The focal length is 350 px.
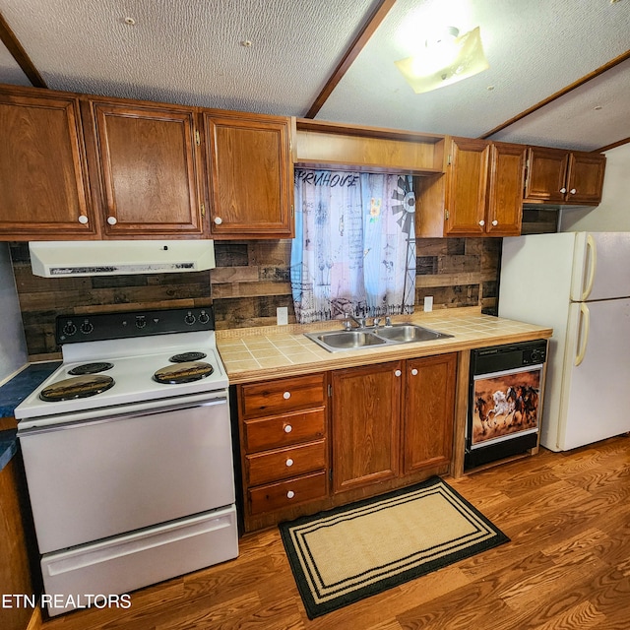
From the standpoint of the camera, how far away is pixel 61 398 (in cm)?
142

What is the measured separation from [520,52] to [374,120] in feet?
2.62

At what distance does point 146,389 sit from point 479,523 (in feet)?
6.30

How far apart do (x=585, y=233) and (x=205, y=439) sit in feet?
8.72

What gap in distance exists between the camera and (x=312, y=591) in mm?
1601

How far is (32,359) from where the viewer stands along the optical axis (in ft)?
6.31

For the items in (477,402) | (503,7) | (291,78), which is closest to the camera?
(503,7)

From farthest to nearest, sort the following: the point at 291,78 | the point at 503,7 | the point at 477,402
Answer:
1. the point at 477,402
2. the point at 291,78
3. the point at 503,7

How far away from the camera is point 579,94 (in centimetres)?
213

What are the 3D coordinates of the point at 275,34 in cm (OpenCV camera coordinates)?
(-17, -118, 148)

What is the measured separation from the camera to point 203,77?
1.68 metres

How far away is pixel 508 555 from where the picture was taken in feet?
5.79

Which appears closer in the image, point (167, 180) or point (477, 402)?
point (167, 180)

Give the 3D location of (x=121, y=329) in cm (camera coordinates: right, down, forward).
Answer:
(-109, 8, 197)

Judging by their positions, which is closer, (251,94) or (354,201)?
(251,94)

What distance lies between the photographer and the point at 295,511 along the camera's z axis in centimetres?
203

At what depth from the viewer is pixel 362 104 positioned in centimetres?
203

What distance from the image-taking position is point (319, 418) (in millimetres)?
1938

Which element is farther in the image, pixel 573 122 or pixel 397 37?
pixel 573 122

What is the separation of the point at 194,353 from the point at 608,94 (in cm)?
293

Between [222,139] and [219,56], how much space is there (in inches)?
13.7

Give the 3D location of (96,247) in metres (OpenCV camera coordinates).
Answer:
(-1.04, -0.32, 1.67)

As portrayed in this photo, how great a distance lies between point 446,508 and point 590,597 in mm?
704
